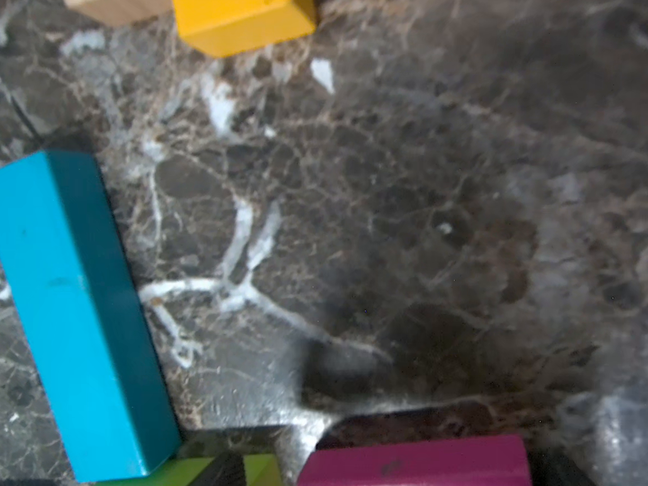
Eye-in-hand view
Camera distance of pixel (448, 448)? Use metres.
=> 0.088 m
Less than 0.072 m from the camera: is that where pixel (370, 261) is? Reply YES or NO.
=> NO
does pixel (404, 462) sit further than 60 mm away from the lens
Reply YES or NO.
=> YES
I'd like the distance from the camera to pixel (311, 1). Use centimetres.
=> 9.3 cm
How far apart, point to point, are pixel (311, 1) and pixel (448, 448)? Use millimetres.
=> 107 mm
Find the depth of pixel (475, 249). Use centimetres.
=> 8.8 cm
